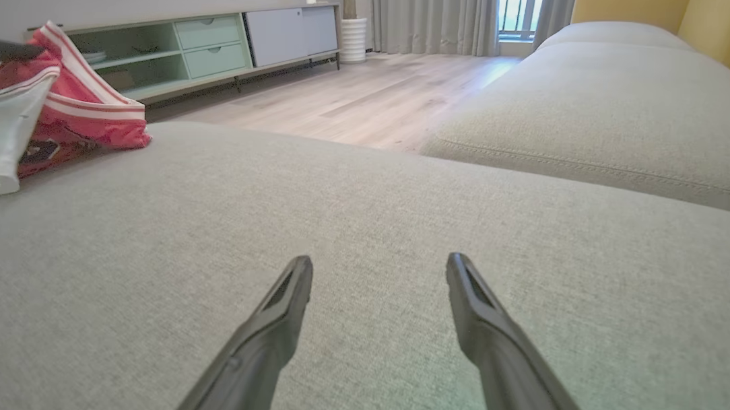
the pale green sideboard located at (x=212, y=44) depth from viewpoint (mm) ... 2039
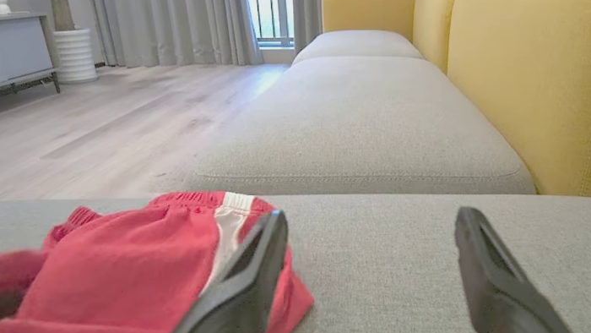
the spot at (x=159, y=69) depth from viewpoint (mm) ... 3699
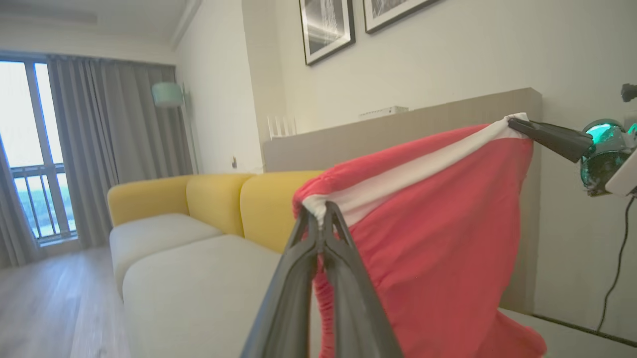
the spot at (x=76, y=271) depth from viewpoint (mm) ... 1923
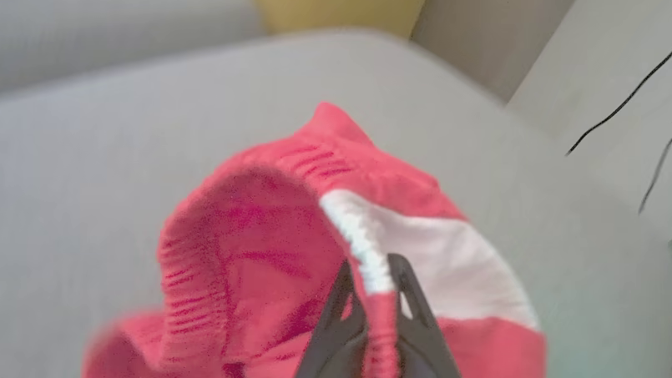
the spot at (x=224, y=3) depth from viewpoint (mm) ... 589
